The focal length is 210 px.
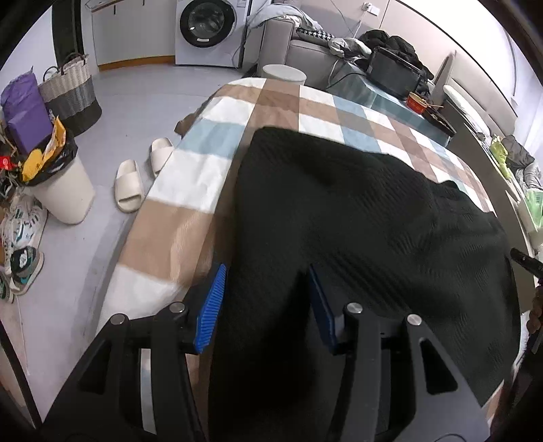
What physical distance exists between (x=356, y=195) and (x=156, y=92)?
1.694 metres

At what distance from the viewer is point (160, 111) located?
3.640ft

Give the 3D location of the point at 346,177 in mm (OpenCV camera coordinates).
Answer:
(81, -37, 198)

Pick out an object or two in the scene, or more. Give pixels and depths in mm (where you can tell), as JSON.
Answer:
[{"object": "tablecloth", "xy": [204, 176], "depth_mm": 200}, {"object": "basket", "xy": [72, 93]}, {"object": "black ribbed-knit garment", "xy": [356, 217], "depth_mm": 179}, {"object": "slippers", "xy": [127, 185], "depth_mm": 689}]

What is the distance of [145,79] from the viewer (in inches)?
55.01

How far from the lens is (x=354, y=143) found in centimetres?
27.7

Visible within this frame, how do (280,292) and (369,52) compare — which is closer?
(280,292)

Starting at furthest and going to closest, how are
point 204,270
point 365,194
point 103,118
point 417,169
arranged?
point 103,118 → point 417,169 → point 365,194 → point 204,270

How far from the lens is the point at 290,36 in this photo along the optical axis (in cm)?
114.8

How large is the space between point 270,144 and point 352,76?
1194 mm

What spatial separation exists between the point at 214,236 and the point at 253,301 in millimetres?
70

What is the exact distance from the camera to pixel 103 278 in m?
0.549

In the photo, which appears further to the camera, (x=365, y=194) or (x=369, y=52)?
(x=369, y=52)

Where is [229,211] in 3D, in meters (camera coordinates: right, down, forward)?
(-0.032, -0.002, 0.183)

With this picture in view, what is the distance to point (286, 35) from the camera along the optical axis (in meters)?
1.130

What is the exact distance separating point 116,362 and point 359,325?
8.8 cm

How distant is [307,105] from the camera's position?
317mm

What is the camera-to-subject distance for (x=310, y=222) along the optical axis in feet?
0.549
